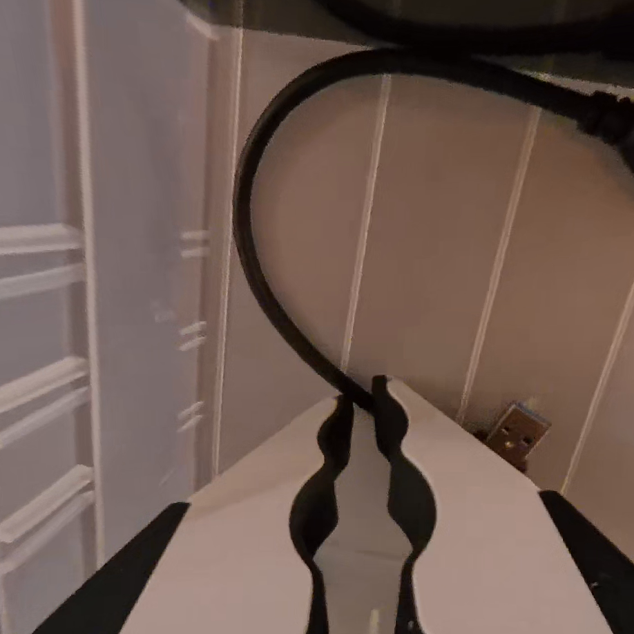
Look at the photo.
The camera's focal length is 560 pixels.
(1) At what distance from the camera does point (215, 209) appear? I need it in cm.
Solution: Depth: 15.5 cm.
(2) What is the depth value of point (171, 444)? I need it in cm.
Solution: It's about 15.2 cm away.
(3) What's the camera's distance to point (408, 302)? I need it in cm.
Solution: I'd say 15.0 cm.
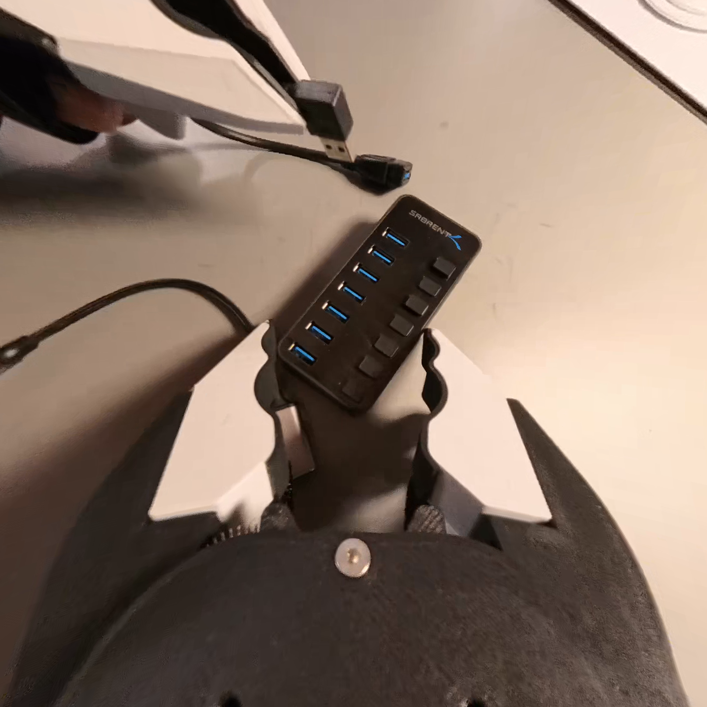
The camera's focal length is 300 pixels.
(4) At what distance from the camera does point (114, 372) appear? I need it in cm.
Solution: Depth: 14.6 cm.
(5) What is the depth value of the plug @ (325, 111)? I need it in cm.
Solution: It's about 9.6 cm away.
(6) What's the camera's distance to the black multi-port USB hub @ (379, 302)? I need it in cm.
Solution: I'd say 13.7 cm.
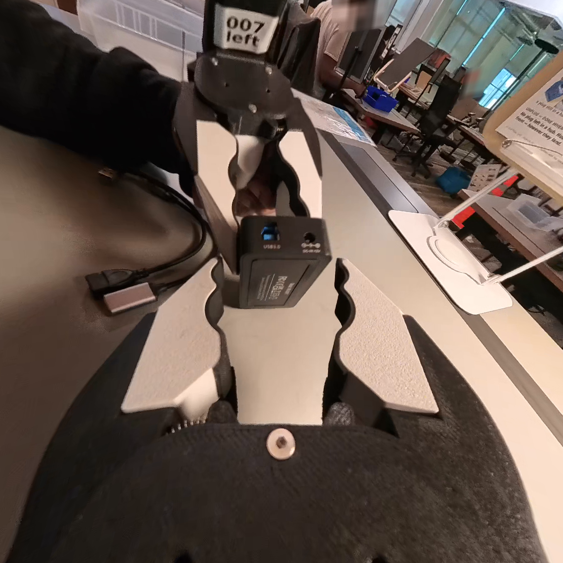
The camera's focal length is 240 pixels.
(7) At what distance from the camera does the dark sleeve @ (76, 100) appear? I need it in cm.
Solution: Depth: 22.6 cm.
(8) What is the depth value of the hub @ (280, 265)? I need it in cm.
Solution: It's about 13.0 cm away.
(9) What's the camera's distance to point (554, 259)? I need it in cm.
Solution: I'd say 113.2 cm.
